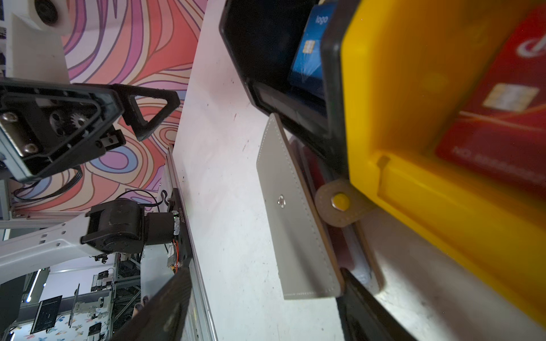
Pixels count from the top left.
the yellow bin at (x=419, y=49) lateral position vs fingertips	Right 4.6 centimeters.
camera depth of the yellow bin	5.4 centimeters.
